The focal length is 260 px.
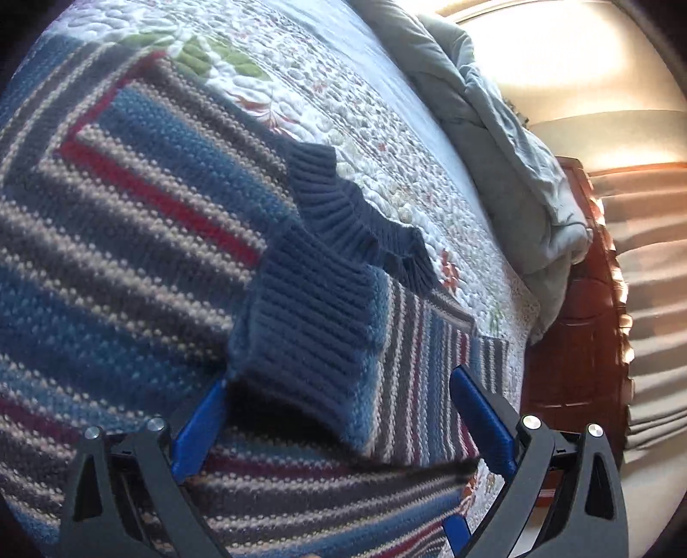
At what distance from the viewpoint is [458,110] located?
18.47 inches

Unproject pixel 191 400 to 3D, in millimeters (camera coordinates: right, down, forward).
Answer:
(-52, 37, 74)

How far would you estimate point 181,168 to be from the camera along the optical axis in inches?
3.50

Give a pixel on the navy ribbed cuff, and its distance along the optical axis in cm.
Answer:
(309,326), 11.9 cm

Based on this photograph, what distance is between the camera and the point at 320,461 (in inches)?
4.58

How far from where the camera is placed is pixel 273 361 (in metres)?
0.10

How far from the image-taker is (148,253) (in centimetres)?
7.7

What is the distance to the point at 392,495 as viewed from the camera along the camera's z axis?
0.15 meters

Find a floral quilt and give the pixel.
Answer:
(386,142)

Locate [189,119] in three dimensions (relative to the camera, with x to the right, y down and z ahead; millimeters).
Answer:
(-75, -84, 92)

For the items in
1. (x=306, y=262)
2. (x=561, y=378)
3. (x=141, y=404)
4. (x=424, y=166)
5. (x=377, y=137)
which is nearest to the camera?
(x=141, y=404)

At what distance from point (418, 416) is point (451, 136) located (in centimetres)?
61.7

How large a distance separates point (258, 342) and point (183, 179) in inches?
3.00

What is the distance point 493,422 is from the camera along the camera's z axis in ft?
0.24

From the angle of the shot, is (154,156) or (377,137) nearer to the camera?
(154,156)

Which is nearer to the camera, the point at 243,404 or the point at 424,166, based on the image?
the point at 243,404

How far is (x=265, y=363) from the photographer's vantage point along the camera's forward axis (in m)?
0.09

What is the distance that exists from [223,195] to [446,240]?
0.30m

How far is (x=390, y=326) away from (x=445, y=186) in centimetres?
31.8
